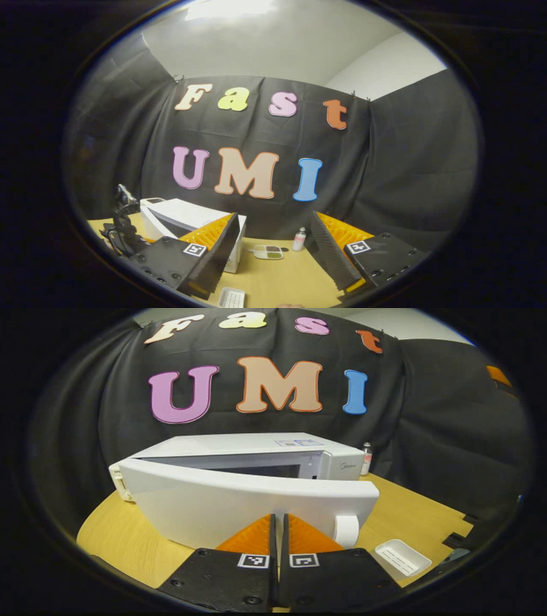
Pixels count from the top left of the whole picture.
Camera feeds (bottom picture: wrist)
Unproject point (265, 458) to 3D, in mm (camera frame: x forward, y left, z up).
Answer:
(257, 12, 6)

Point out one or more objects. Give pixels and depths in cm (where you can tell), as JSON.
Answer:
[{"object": "white ribbed tray", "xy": [402, 557], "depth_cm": 21.4}, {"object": "pale yellow wood-grain bench", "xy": [117, 536]}]

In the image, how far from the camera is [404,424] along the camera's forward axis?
2.395ft

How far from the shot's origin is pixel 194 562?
66 millimetres

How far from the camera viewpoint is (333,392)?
2.160 feet

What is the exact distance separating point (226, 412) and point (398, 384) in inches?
37.46

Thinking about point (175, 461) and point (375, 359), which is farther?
point (375, 359)

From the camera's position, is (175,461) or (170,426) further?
(170,426)

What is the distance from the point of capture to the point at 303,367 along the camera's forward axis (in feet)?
1.92

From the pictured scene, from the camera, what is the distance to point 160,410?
1.745 feet

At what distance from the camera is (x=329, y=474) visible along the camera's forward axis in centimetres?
27.2

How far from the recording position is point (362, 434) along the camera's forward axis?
2.459ft

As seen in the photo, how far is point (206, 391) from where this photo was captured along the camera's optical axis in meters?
0.55

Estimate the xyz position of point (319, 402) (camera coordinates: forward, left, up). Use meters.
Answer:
(0.666, -0.196, 0.292)

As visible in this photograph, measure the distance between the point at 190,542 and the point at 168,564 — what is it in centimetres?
9.5

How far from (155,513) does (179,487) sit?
4.34 inches

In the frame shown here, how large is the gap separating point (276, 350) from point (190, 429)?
0.50m

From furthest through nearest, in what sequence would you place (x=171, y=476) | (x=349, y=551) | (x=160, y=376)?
(x=160, y=376) > (x=171, y=476) > (x=349, y=551)
